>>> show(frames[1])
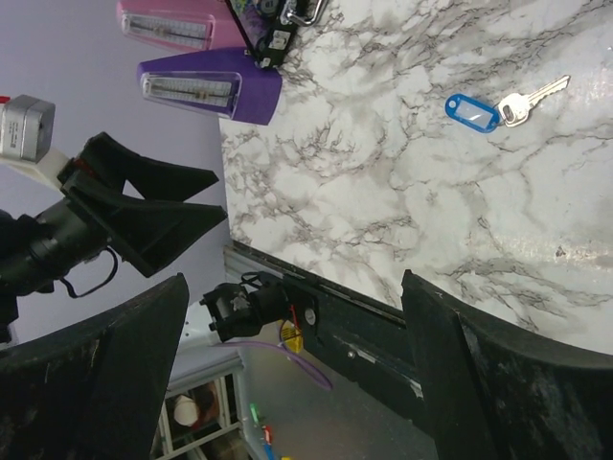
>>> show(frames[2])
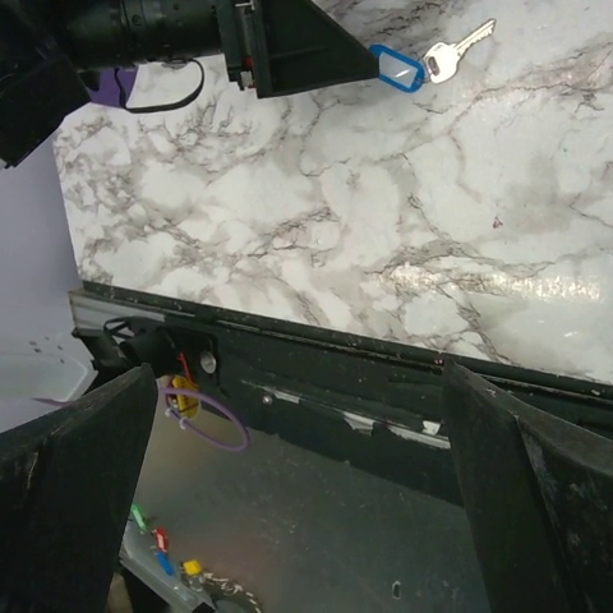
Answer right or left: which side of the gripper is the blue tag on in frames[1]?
right
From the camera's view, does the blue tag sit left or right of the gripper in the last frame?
right
